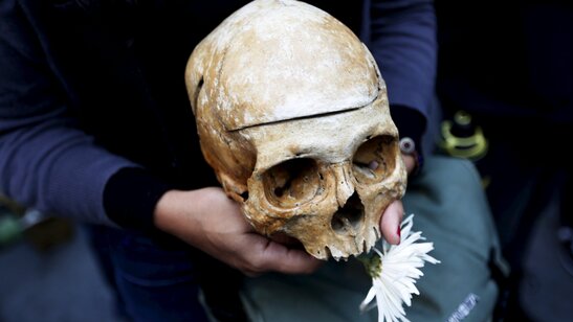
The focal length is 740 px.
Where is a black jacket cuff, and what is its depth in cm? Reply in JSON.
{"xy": [133, 199], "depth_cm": 75.3}
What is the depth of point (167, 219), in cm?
74.8
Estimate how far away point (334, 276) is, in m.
0.777
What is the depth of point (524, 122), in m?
1.265
